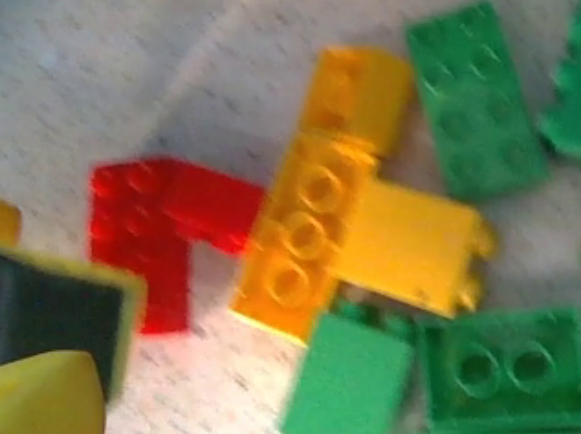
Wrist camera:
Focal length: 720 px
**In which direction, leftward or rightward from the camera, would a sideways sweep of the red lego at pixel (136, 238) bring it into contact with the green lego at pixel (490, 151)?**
rightward

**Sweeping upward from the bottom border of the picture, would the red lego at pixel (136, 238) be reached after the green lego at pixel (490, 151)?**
no

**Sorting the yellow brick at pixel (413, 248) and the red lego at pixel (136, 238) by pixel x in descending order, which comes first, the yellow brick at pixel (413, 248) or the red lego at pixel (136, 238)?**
the yellow brick

